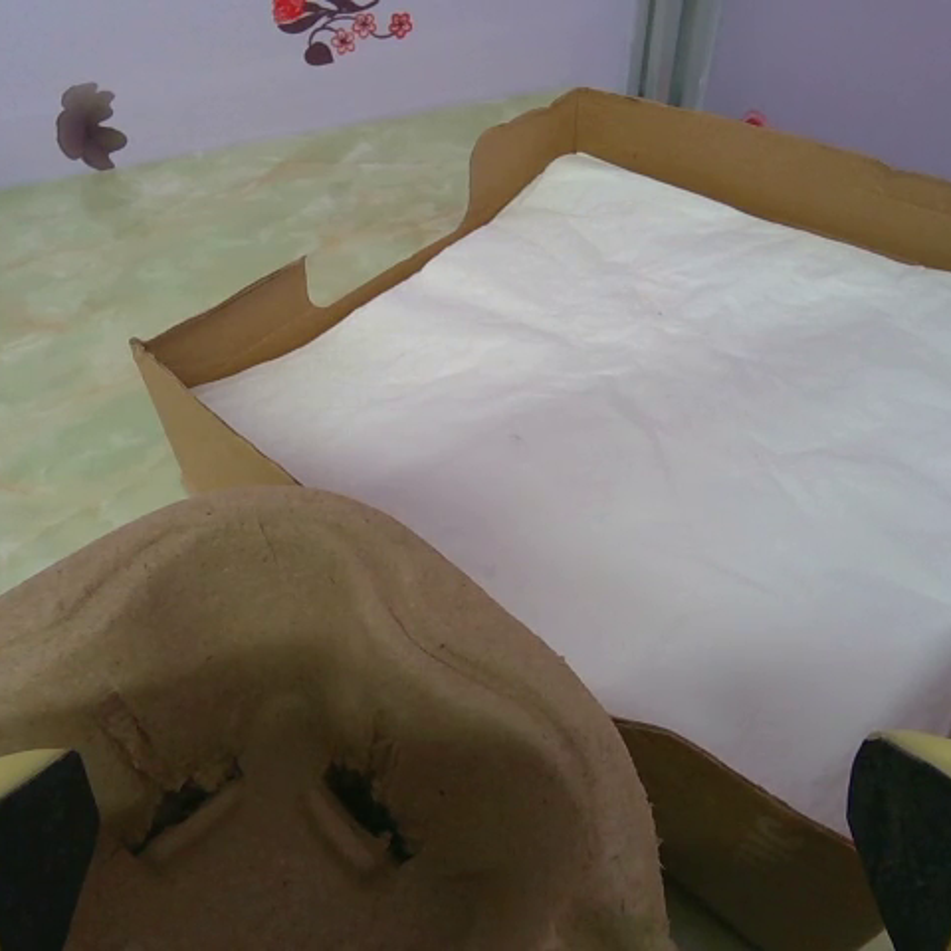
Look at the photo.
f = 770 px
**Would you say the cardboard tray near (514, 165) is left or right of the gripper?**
The cardboard tray near (514, 165)? right.

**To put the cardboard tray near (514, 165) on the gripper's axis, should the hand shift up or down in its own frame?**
It's up.

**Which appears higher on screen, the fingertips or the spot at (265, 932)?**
In the image, the fingertips appear higher than the spot at (265, 932).

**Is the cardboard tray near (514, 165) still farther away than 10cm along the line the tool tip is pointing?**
yes

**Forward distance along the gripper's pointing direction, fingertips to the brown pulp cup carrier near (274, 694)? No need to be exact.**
The brown pulp cup carrier near (274, 694): 0.03m.

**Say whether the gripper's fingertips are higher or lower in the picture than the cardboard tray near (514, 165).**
The gripper's fingertips are lower in the picture.

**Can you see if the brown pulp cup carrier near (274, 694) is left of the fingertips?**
yes

